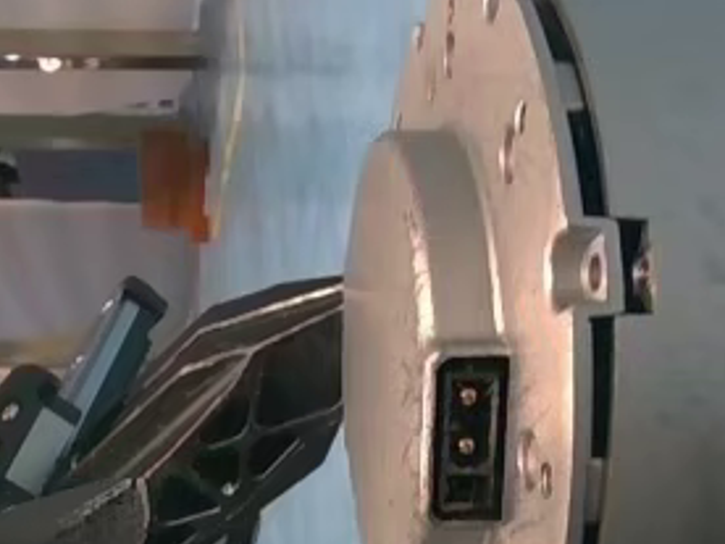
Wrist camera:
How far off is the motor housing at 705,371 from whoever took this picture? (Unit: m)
~0.083 m.
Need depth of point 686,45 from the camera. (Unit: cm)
~9.5 cm.
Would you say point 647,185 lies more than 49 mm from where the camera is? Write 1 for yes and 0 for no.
1
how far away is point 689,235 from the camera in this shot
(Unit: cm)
~8.5 cm.
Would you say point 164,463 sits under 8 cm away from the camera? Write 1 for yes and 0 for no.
0
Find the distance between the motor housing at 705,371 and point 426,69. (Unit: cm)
~5.7 cm.
